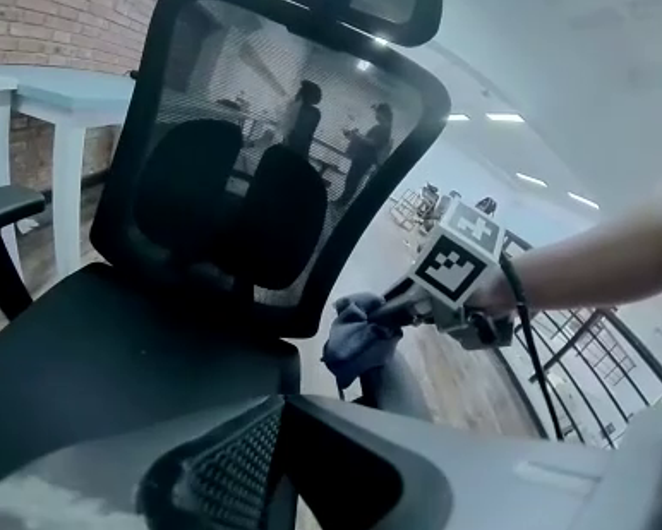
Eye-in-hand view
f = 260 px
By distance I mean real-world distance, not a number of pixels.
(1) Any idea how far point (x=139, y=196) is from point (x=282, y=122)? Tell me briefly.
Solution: The distance is about 27.0 cm.
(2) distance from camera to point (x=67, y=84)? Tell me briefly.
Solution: Maybe 36.9 cm.
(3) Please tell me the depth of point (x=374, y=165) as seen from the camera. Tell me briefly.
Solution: It's about 41.3 cm away.
